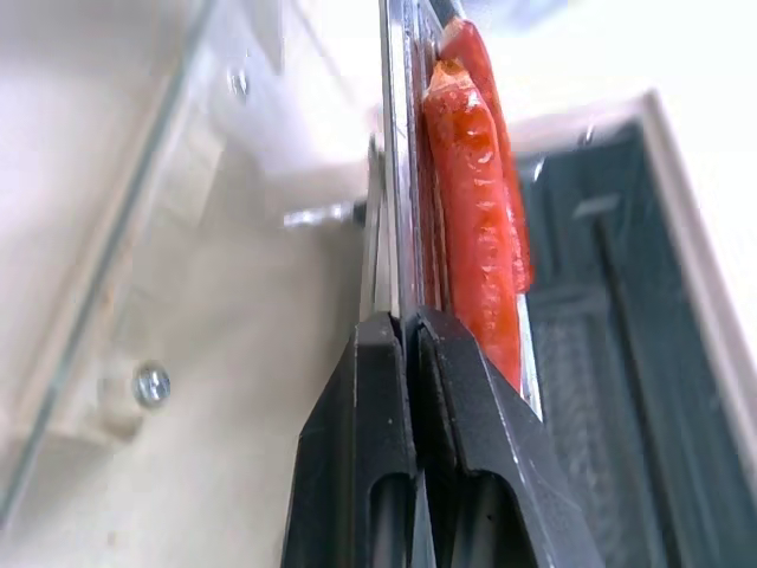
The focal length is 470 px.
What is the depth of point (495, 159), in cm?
11.5
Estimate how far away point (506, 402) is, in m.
0.065
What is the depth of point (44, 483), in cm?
12.1
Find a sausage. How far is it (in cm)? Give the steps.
Pixel: (461, 127)
Edge pixels: (445, 231), (510, 221)
Apparent size = √((510 − 445)² + (231 − 221)²) = 66 px
True size ≈ 1.5 cm
Distance from the camera = focal length × true size / apparent size = 470 × 1.5 / 66 = 10.7 cm
